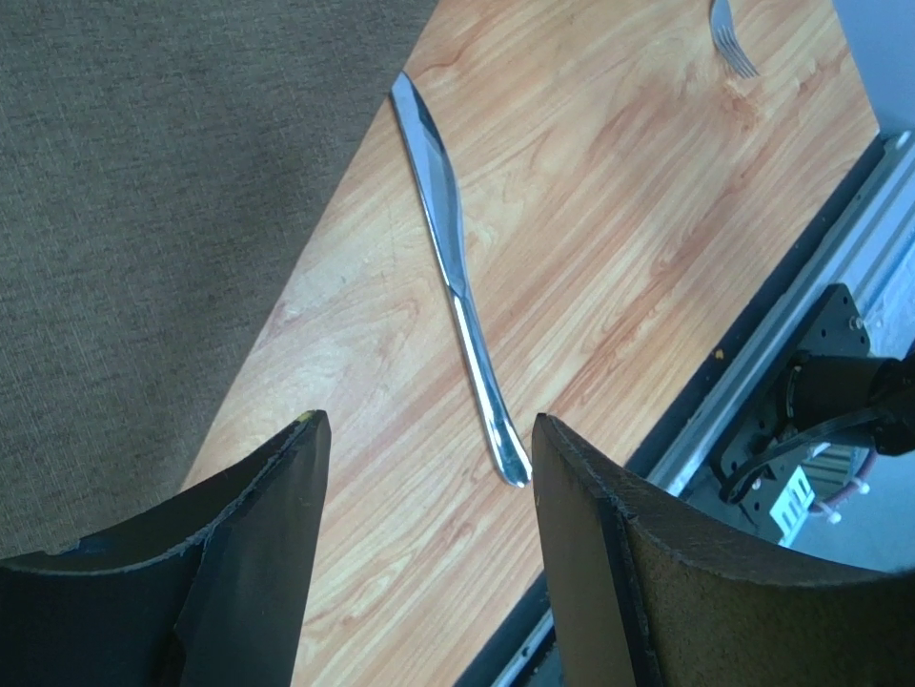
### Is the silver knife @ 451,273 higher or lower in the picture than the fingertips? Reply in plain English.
In the picture, the silver knife @ 451,273 appears higher than the fingertips.

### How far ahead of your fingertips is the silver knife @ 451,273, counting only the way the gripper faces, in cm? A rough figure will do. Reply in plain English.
To be level with the silver knife @ 451,273, the gripper must still advance 15 cm.

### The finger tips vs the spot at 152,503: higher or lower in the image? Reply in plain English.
In the image, the finger tips appear higher than the spot at 152,503.

